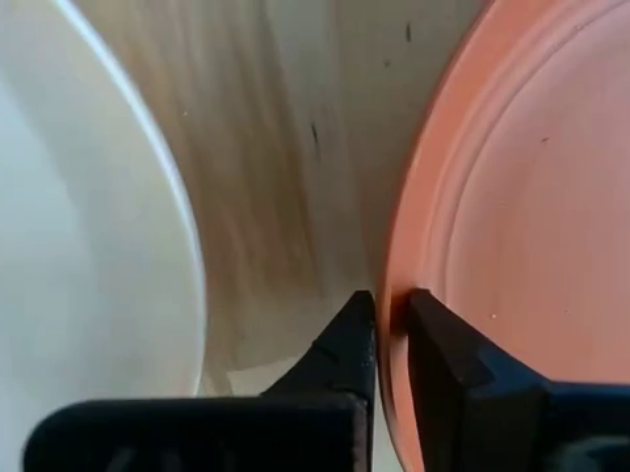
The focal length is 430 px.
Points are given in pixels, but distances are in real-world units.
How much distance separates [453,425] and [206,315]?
0.225 ft

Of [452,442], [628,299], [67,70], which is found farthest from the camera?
[628,299]

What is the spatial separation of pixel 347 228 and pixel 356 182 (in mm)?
12

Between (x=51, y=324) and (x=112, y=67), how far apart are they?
0.066m

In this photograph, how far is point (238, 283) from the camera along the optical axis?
0.114m

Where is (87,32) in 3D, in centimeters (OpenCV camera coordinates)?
(-4.7, -4.2, 9.2)

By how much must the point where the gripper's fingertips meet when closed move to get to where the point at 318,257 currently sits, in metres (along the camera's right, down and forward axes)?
(-0.018, -0.013, 0.006)

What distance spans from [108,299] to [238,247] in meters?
0.036

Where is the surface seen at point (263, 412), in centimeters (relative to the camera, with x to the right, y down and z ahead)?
(-0.4, 1.4, 3.5)

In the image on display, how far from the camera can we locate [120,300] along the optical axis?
0.112 metres

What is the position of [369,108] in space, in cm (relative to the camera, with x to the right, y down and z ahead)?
(1.3, -3.1, 10.3)

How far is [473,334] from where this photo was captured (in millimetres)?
77

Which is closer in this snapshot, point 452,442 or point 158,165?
point 452,442

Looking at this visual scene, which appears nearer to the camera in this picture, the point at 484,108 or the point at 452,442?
the point at 452,442

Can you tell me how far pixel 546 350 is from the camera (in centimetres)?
12.0

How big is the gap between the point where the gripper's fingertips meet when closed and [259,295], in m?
0.035

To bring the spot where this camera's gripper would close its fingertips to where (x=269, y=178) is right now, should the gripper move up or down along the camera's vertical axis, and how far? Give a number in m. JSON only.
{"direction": "up", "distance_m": 0.033}

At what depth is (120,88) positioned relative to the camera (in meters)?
0.097

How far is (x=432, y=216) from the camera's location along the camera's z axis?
0.328 ft

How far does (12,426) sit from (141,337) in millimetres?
44

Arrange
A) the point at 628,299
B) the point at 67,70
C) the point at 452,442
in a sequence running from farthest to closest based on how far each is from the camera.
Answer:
the point at 628,299, the point at 67,70, the point at 452,442

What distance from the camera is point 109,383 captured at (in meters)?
0.119

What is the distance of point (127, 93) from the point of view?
3.82 inches

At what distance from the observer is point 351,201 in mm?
110

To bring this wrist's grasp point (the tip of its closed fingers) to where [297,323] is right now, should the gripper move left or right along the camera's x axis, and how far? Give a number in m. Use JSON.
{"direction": "left", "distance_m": 0.024}
